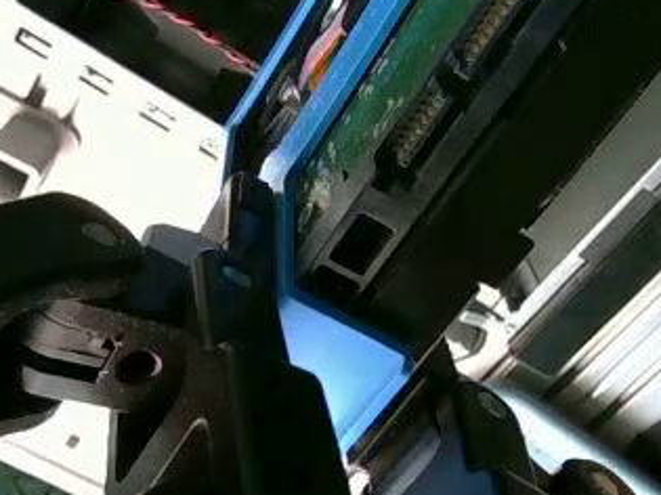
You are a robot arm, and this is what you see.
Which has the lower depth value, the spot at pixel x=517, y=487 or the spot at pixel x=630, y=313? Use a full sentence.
Between the spot at pixel x=517, y=487 and the spot at pixel x=630, y=313, the one that comes first in depth is the spot at pixel x=517, y=487.

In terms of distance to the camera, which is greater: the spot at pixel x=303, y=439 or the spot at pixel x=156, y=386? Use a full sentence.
As for the spot at pixel x=303, y=439 and the spot at pixel x=156, y=386, the farther away is the spot at pixel x=156, y=386.

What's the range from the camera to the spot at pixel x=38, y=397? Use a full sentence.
The z-distance from the camera to the spot at pixel x=38, y=397 is 10.3 centimeters.

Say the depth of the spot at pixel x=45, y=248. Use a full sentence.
The spot at pixel x=45, y=248 has a depth from the camera of 9.8 centimeters.

